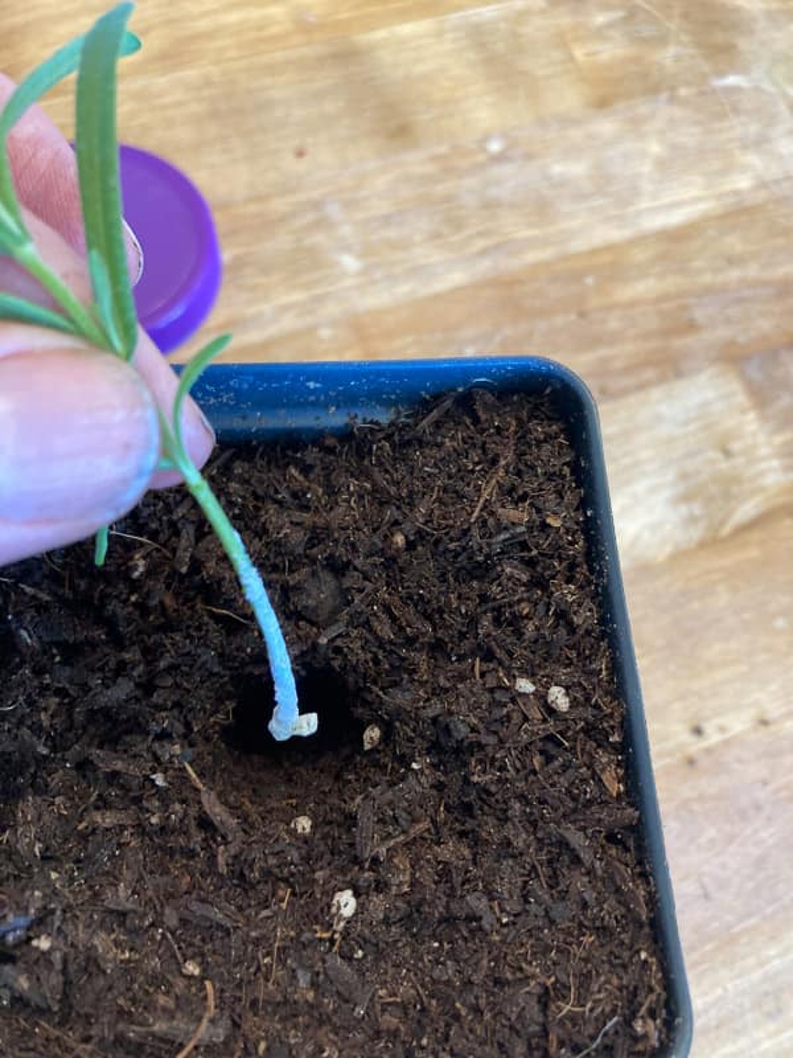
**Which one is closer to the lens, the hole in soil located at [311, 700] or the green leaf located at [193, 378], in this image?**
the green leaf

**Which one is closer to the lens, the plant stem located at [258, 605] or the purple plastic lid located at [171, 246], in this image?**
the plant stem

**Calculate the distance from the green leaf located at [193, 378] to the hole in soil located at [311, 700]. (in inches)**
2.7 in

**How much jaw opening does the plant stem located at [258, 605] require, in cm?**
0.2 cm

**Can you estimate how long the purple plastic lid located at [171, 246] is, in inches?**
1.4 in

